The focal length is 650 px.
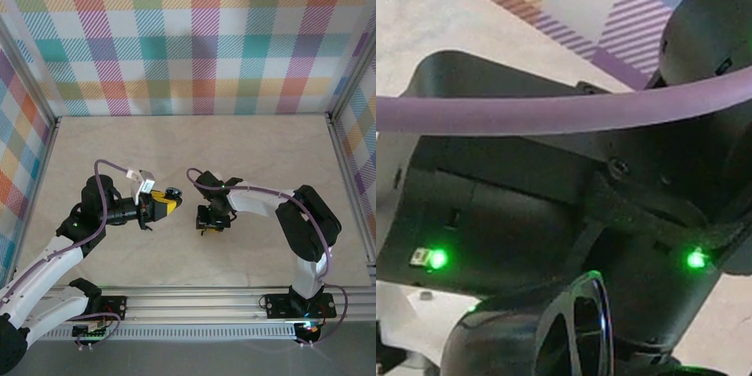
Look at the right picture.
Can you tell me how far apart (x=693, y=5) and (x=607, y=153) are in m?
0.060

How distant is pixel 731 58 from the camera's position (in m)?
0.184

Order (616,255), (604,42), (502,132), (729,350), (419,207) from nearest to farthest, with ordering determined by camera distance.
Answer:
1. (502,132)
2. (419,207)
3. (616,255)
4. (729,350)
5. (604,42)

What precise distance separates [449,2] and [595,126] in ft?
2.105

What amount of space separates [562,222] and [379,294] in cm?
11.1

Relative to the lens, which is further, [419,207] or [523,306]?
[419,207]

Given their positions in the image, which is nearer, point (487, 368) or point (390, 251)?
point (487, 368)

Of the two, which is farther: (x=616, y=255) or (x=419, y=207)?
(x=616, y=255)

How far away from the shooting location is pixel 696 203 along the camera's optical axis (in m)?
0.190

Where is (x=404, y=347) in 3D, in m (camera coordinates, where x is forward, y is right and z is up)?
(0.271, -0.064, -0.065)

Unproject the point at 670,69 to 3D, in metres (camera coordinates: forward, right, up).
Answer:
(0.213, 0.035, 0.038)

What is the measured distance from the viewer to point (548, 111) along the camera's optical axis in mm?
149

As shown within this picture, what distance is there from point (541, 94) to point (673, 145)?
43 millimetres

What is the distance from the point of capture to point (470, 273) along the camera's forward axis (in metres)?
0.189

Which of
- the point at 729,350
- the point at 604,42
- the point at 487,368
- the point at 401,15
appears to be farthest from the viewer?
the point at 604,42

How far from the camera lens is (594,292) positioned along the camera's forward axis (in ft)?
0.311

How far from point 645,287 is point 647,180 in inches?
1.76

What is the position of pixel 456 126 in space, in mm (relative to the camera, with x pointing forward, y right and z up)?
(155, -24, 14)

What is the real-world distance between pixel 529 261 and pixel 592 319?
100 millimetres

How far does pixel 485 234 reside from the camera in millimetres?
184

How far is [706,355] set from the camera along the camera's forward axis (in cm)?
45.6

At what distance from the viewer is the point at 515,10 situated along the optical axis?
0.870 meters

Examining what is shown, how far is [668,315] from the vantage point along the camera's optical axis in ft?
0.724
